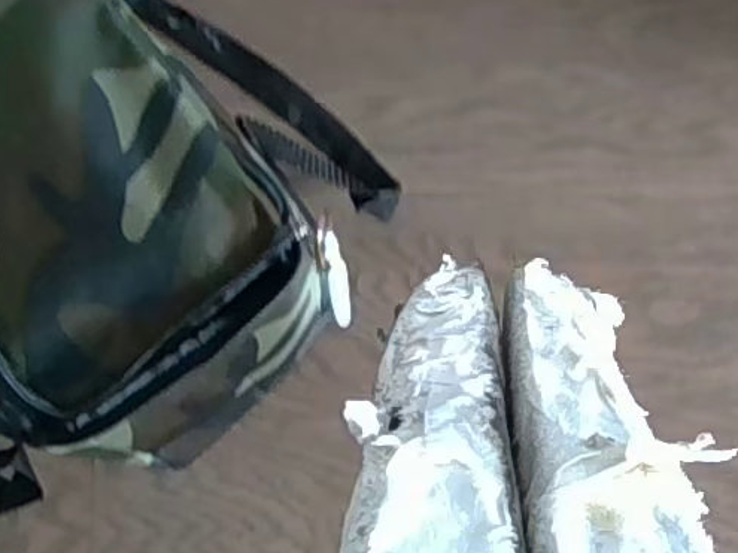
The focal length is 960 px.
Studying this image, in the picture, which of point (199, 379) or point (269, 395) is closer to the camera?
point (199, 379)

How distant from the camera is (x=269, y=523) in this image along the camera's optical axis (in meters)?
0.656

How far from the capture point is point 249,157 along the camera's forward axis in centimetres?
54.8

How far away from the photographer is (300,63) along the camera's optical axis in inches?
29.29

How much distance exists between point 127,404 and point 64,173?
132mm

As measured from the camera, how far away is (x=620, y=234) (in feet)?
2.241

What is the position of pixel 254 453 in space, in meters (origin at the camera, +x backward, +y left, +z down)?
(-0.670, 0.080, 0.125)

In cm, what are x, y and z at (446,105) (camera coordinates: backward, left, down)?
(-72.3, -5.7, -12.5)

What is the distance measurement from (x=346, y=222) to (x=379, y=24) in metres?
0.158

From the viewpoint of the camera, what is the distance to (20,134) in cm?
54.9

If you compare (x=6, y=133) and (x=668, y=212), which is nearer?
(x=6, y=133)

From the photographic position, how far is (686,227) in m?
0.679

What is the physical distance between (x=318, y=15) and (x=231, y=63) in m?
0.076

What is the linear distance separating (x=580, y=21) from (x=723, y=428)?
1.042 feet

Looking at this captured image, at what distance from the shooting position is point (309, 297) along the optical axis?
57.9 centimetres

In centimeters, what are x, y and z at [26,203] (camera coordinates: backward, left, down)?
(-54.2, 18.8, -3.9)

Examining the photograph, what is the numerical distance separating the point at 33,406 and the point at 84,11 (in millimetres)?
225

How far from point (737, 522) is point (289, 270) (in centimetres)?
34.5

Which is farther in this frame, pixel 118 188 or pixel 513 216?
pixel 513 216

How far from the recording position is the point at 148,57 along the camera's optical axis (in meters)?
0.559

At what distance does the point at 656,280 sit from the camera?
0.671 meters
